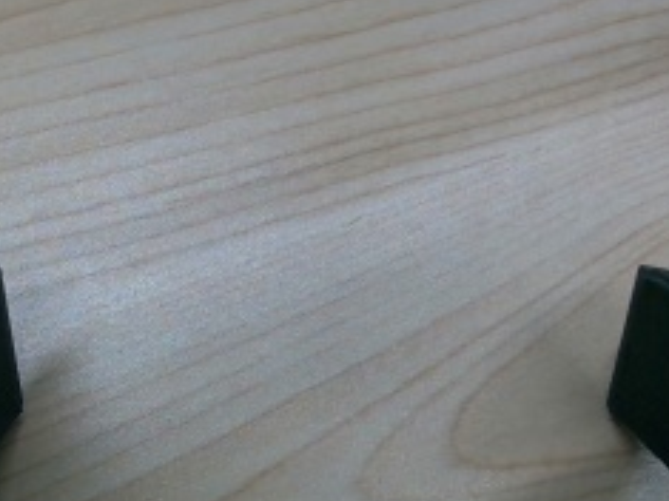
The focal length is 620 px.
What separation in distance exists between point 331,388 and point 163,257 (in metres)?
0.04

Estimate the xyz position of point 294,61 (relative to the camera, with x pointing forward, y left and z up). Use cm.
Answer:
(13.5, 0.9, 4.1)

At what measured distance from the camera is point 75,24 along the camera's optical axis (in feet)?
0.44

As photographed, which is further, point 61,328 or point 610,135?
point 610,135

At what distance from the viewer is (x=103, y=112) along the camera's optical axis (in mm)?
123

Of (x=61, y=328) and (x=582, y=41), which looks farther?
(x=582, y=41)

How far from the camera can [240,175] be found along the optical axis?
120 mm

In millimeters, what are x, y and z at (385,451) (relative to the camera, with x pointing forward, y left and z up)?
(98, -8, -32)

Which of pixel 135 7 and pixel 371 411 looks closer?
pixel 371 411

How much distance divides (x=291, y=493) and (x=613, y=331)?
6.3cm

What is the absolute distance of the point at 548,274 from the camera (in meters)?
0.12

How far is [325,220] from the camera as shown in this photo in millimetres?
117

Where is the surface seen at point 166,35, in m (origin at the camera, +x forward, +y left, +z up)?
(0.135, 0.037, 0.047)

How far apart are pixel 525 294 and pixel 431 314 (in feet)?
0.06

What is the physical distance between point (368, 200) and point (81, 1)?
0.08 meters

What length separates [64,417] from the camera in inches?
3.70

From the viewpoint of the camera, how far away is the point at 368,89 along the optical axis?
0.13 metres

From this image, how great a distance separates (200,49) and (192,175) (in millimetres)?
33

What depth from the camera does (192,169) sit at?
4.69 inches

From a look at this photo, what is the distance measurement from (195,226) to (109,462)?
4.4 cm

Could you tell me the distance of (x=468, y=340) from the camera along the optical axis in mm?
109
